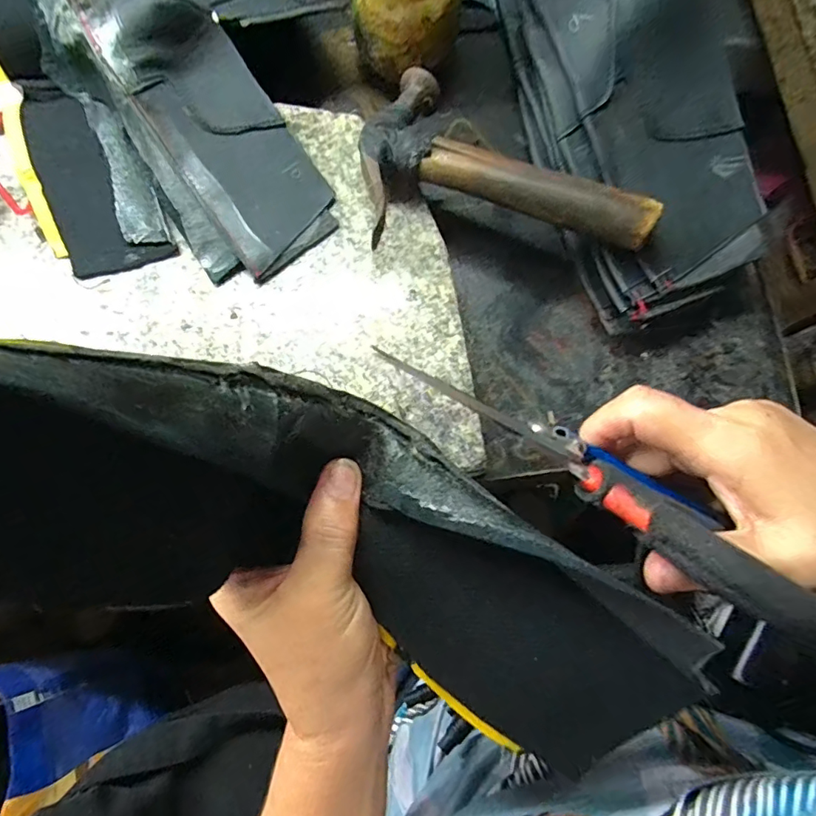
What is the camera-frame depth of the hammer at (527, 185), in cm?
30.9
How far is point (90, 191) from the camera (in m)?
0.32
